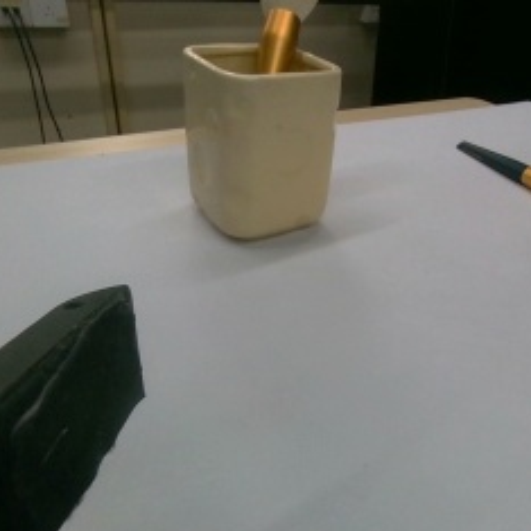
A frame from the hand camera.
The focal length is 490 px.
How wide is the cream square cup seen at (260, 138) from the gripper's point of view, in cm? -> 9.5 centimetres.
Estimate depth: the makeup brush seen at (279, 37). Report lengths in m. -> 0.318 metres.
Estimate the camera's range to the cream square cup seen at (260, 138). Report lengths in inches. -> 11.3 inches.
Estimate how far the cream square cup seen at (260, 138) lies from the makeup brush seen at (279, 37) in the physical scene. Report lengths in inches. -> 3.2 inches.
